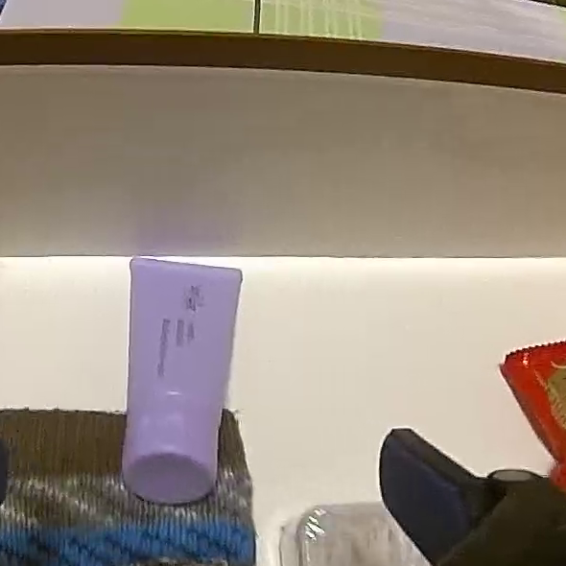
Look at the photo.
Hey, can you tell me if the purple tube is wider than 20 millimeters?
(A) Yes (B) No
(A)

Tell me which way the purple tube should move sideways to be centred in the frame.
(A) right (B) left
(A)

